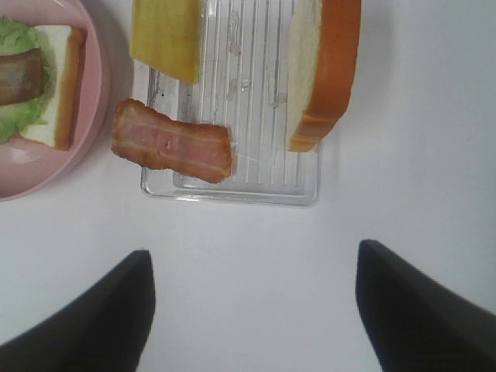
(1) If the hand sits mid-frame, which side of it, left or right, has less room to spare because of the bacon strip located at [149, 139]?
Solution: Left
(2) To drop the bacon strip out of the shot soonest, which way should the camera pan, right or left?
Solution: Right
